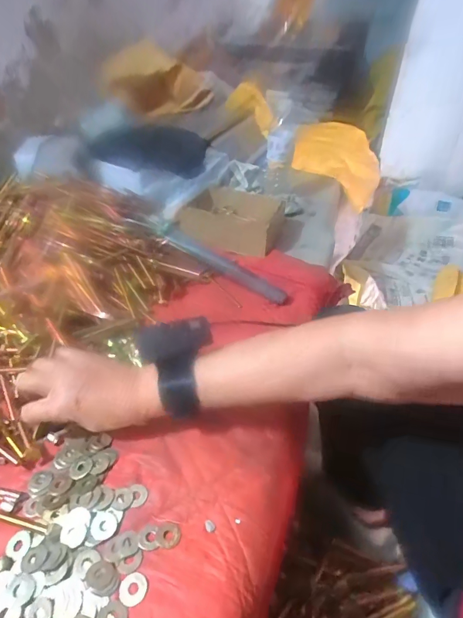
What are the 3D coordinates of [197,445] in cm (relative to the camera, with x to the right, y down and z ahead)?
(-3.6, 14.4, 39.7)

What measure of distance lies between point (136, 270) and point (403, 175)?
1.691 meters

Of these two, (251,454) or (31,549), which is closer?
(31,549)

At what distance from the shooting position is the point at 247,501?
1.184 feet

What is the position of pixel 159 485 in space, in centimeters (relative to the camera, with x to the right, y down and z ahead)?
(-7.0, 17.1, 36.6)

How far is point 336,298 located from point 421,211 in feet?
3.983

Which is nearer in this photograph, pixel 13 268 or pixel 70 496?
pixel 70 496

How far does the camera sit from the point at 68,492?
14.15 inches

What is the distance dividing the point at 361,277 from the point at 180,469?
115.1cm

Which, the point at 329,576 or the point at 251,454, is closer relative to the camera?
the point at 251,454

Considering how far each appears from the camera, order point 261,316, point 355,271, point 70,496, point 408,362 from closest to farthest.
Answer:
point 408,362 < point 70,496 < point 261,316 < point 355,271

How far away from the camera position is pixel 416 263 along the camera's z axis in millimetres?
1527

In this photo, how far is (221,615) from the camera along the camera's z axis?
29.1cm

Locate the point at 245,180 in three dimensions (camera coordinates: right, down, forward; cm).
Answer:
(3.2, -29.9, 88.2)

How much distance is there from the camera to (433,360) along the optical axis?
0.271 m

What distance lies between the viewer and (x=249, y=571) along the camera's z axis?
1.048ft

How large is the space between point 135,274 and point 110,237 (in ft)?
0.226

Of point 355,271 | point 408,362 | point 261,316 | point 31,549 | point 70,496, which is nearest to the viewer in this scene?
point 408,362

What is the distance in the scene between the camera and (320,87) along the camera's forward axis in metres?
2.019

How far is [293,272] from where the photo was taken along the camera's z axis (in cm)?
65.3

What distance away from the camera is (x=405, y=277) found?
1.445 m

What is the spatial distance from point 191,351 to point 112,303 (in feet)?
0.812

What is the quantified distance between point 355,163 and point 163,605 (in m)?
1.192
